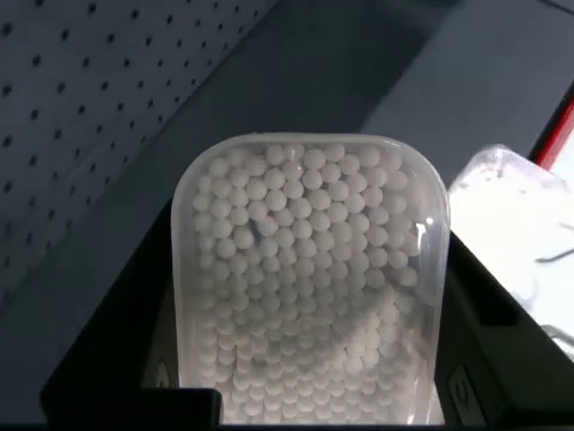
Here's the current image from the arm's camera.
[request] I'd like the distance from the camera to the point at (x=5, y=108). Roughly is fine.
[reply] 24 cm
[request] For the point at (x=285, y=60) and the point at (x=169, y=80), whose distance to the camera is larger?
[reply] The point at (x=285, y=60)
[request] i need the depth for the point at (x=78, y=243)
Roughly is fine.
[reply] 34 cm
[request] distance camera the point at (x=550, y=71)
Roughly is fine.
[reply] 38 cm
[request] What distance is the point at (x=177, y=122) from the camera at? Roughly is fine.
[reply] 38 cm
